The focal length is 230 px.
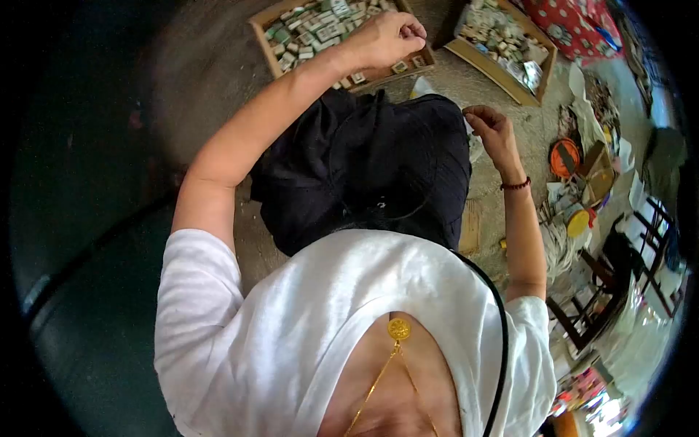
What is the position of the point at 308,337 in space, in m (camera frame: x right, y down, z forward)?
(-0.033, 0.095, 0.155)

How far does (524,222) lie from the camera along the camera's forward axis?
261 mm

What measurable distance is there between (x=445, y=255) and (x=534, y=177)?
73.8 centimetres

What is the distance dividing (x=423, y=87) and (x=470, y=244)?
0.591 m

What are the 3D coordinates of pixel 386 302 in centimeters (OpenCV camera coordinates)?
(3.2, 8.0, 19.7)

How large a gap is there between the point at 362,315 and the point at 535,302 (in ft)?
0.857

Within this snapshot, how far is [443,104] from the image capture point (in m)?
0.363

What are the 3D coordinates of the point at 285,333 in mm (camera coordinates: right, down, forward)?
(-53, 94, 156)

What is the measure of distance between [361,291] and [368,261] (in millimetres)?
34

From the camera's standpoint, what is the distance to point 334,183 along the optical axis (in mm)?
347

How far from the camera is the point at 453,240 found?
1.398 feet

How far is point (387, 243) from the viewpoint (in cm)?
23.6

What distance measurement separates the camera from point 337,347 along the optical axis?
150 mm

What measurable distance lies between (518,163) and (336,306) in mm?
305

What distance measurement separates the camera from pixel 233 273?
0.182 metres

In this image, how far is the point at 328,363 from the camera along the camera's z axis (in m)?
0.139

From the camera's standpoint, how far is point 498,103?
0.555 metres
